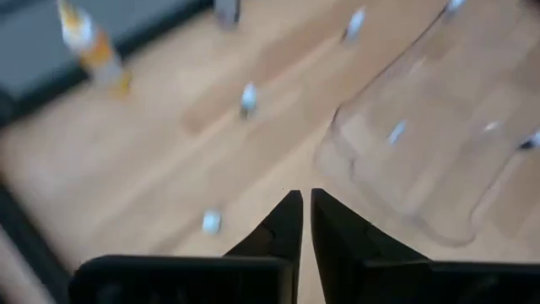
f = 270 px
- Is the distance from the camera to point column 14, row 212 greater than the distance to point column 339, row 16? Write 1 for yes and 0 for no.
- 0
- Work out how far point column 288, row 170 is from point column 488, row 156. Use mm.
- 305 mm
- what is the distance from camera to point column 514, row 59 minus the distance to point column 157, row 57
Use mm.
- 100 mm
- How far apart, point to point, are point column 514, row 59 and point column 14, row 212, in mm?
- 739 mm
- Give me the direct distance from point column 521, row 226 to point column 157, row 57. Use mm.
- 552 mm
- Estimate the distance from the camera to point column 488, row 156. Use mm.
- 401 mm
- How far from the camera would you say point column 521, row 226 is, in mm?
- 376 mm
- Camera-to-point column 288, row 170 range, in mm?
- 349 mm
